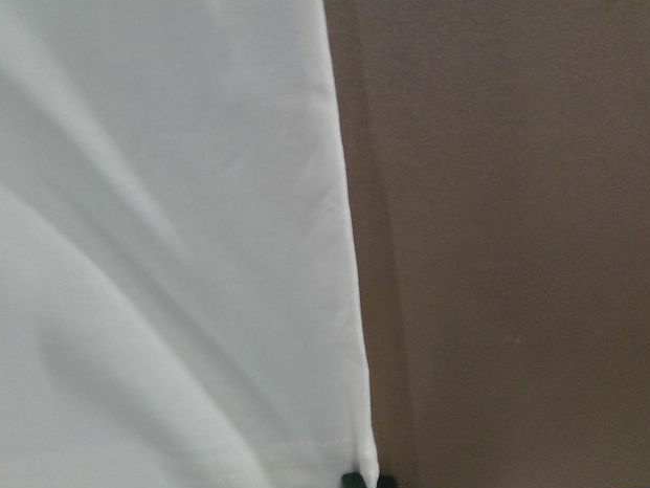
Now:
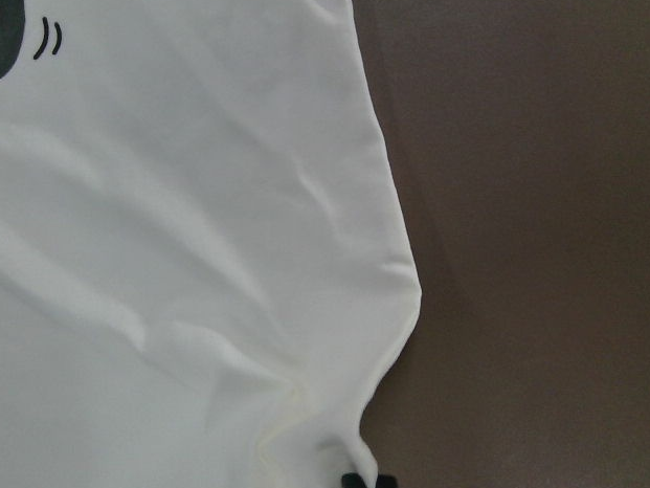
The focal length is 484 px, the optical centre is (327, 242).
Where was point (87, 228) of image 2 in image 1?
out of view
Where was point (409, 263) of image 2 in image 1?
[327, 96]
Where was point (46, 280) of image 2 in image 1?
out of view
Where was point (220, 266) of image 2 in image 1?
[14, 76]
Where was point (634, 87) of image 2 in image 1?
out of view
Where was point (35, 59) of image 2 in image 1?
out of view
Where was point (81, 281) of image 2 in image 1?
out of view
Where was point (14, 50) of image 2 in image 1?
out of view
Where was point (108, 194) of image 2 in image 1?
out of view
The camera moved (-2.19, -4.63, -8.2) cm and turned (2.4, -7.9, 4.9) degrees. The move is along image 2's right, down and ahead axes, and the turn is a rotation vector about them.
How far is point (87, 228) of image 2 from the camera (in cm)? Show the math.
In image 1: out of view, so can't triangulate
Depth ≈ 24.2 cm
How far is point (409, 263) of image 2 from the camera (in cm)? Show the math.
In image 1: (327, 96)
Lens distortion: small
Corrected for the turn = (327, 96) rotated by (-2.4, 7.9, -4.9) degrees = (382, 115)
Shift in y = 115 − 263 = -148 px
Pixels from centre = 115 − 242 = -127 px
Depth = (focal length × move down − pixels from centre × move ahead) / shift = (484 × (-4.63) − (-127) × (-8.2)) / (-148) = (-2240.92 − 1041.4) / (-148) = -3282.32 / (-148) = 22.2 cm
